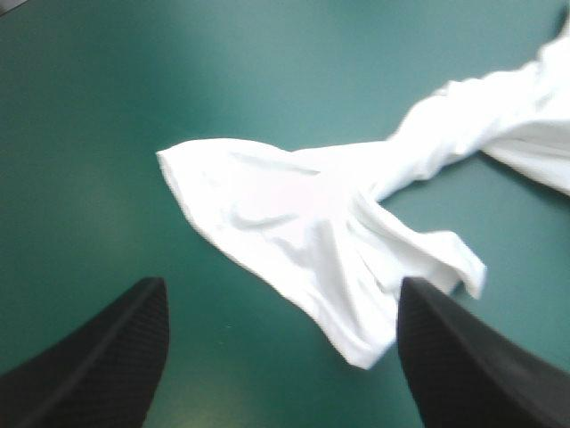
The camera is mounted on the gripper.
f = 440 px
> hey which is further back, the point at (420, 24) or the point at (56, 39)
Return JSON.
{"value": "point at (56, 39)"}
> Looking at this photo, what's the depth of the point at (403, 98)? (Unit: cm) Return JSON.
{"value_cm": 38.2}
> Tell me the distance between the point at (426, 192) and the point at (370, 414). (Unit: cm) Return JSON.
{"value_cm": 17.4}
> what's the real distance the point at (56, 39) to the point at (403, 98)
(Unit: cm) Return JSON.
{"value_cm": 36.7}
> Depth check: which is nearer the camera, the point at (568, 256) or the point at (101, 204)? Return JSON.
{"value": "point at (568, 256)"}
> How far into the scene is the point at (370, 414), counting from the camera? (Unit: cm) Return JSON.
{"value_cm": 32.6}
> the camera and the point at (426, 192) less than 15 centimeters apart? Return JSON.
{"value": false}
